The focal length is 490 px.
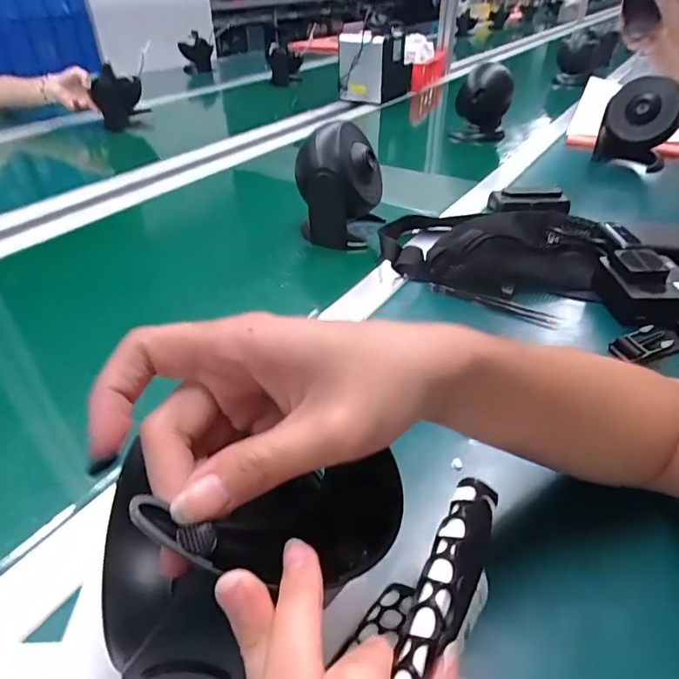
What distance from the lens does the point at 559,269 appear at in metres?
0.54

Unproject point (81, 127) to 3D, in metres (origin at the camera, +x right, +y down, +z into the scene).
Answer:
(-0.584, -0.480, 1.120)

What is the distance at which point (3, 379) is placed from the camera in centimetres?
71.5

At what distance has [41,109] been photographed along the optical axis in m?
1.11

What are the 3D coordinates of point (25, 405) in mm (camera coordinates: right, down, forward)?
(-469, 98, 739)

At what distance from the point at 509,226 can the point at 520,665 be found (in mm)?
494

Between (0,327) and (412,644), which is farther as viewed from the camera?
(0,327)

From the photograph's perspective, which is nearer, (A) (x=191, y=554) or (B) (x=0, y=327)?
(A) (x=191, y=554)

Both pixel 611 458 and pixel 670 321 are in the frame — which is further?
pixel 670 321

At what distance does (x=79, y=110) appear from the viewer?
1.08 m

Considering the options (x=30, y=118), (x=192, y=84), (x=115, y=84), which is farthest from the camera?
(x=192, y=84)

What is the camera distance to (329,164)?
22.72 inches

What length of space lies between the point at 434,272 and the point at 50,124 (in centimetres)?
106.9

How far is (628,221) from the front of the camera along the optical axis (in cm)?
89.5

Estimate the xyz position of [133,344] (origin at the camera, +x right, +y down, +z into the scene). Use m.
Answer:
(-0.067, 0.002, 0.162)

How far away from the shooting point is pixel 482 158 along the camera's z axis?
1.02 m

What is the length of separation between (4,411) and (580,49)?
170.6 cm

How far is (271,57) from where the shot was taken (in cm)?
155.1

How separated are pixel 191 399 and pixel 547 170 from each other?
0.84 m

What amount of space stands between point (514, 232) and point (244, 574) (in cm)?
57.6

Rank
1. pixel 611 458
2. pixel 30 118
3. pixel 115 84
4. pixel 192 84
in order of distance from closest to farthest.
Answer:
pixel 611 458 → pixel 115 84 → pixel 30 118 → pixel 192 84

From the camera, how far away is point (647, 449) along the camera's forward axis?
0.28 metres

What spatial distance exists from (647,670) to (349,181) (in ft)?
1.63
